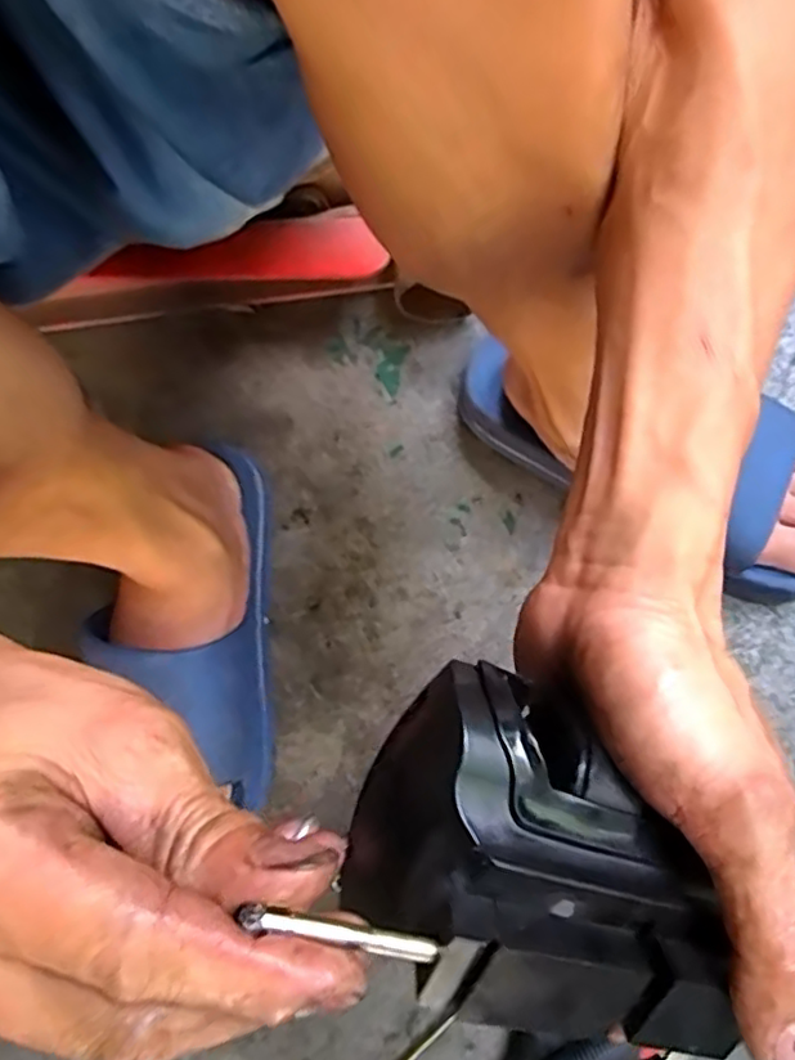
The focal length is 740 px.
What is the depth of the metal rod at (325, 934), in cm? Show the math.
Edge pixels: (234, 916), (440, 953)
True span ≈ 4.5 cm
Span in the image = √((440 − 234)² + (953 − 916)²) = 209 px
Depth = focal length × true span / span in the image = 740 × 4.5 / 209 = 15.9 cm
